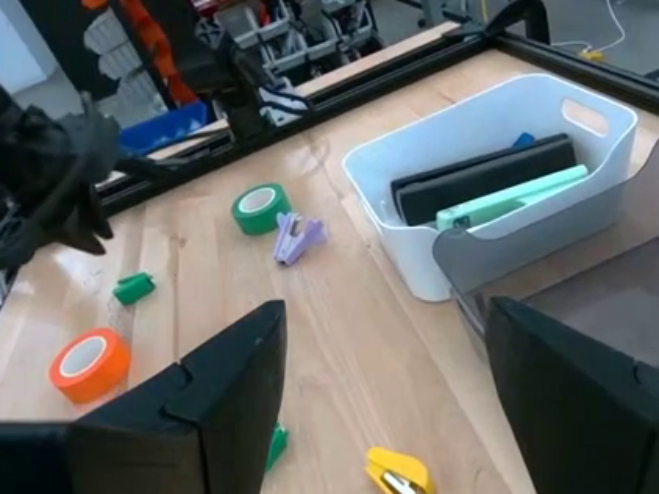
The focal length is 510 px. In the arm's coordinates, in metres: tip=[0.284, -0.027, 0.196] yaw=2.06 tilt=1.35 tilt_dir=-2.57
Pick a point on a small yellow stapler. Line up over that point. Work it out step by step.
Small yellow stapler: pixel (398, 472)
Going straight down, the gripper lands: below the image
Error right in the image ≈ -0.041 m
Error up in the image ≈ 0.073 m
Image right, in the arm's axes = (cos(yaw), sin(yaw)) = (cos(2.06), sin(2.06)) = (-0.470, 0.883)
Image up, in the arm's axes = (-sin(yaw), cos(yaw)) = (-0.883, -0.470)
Move = error right × image right + error up × image up = -0.041 × (-0.470, 0.883) + 0.073 × (-0.883, -0.470) = (-0.045, -0.071) m
Goal = tip + move = (0.284, -0.027) + (-0.045, -0.071) = (0.239, -0.098) m
Distance to move = √((-0.045)² + (-0.071)²) = 0.084 m
Already lined up (within 0.02 m)? 0.084 ≥ 0.02, so no
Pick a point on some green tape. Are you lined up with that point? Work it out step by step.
Green tape: pixel (263, 202)
Going straight down, the gripper lands: below the image
Error right in the image ≈ -0.152 m
Error up in the image ≈ 0.381 m
Image right, in the arm's axes = (cos(yaw), sin(yaw)) = (cos(2.06), sin(2.06)) = (-0.470, 0.883)
Image up, in the arm's axes = (-sin(yaw), cos(yaw)) = (-0.883, -0.470)
Move = error right × image right + error up × image up = -0.152 × (-0.470, 0.883) + 0.381 × (-0.883, -0.470) = (-0.265, -0.313) m
Goal = tip + move = (0.284, -0.027) + (-0.265, -0.313) = (0.019, -0.340) m
Distance to move = √((-0.265)² + (-0.313)²) = 0.410 m
Lined up (within 0.02 m)? 0.410 ≥ 0.02, so no
